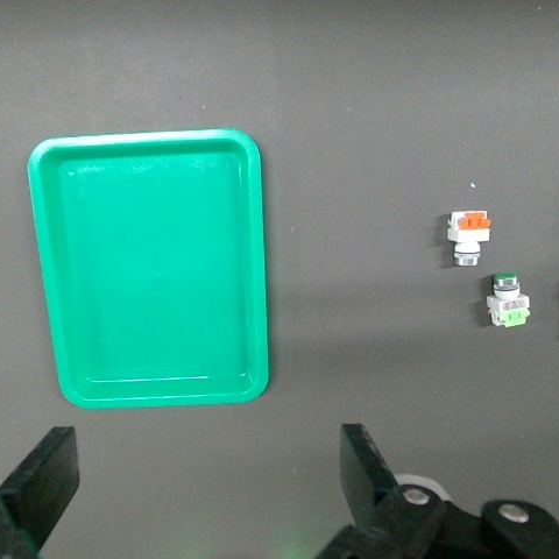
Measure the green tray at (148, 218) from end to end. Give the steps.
Actual size ≈ 33.0 cm
Edges: (142, 133), (156, 404)
Size in pixels = √((156 - 142)² + (404 - 133)²) = 271 px
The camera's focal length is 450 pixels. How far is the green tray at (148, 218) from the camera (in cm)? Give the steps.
Distance = focal length × actual size / size in pixels = 450 × 33.0 / 271 = 54.8 cm
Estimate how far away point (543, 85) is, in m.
0.514
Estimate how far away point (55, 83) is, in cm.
51.4
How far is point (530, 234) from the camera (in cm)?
55.3
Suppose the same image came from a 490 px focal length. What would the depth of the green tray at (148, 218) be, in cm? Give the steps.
Distance = focal length × actual size / size in pixels = 490 × 33.0 / 271 = 59.7 cm
